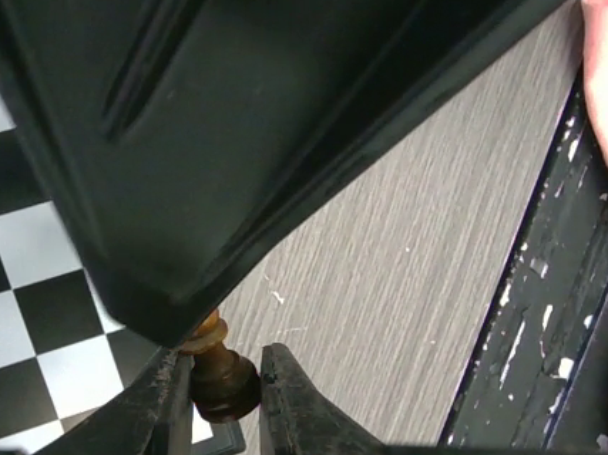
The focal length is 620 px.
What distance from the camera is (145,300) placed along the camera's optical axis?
85 mm

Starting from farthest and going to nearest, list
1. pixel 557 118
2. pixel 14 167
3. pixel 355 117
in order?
pixel 557 118 → pixel 14 167 → pixel 355 117

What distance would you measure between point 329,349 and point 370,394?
0.117 feet

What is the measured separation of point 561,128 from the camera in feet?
1.147

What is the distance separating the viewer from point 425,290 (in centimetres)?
33.1

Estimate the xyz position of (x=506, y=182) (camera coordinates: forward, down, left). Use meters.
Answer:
(0.340, -0.023, -0.105)

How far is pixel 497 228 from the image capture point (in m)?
0.341

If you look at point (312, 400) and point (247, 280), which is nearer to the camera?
point (312, 400)

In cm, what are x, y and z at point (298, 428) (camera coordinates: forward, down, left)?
(8.5, 2.8, 0.1)

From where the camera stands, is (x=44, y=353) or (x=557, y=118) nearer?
(x=44, y=353)

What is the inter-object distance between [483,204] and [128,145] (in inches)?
11.33

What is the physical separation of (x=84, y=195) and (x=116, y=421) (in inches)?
1.33

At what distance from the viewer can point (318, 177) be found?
0.069 metres

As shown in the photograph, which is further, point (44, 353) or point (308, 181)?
point (44, 353)

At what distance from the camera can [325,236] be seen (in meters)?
0.311

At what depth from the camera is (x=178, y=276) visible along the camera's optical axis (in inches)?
3.25

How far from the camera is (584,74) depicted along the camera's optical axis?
33.8 cm

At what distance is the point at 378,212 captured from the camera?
12.56 inches

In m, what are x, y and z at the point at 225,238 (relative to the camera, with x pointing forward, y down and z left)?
(0.078, 0.001, 0.010)

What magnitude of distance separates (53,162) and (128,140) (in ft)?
0.034

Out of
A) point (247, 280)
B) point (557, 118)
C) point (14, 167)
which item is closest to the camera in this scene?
point (14, 167)

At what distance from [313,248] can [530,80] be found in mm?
143

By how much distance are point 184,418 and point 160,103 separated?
0.068m
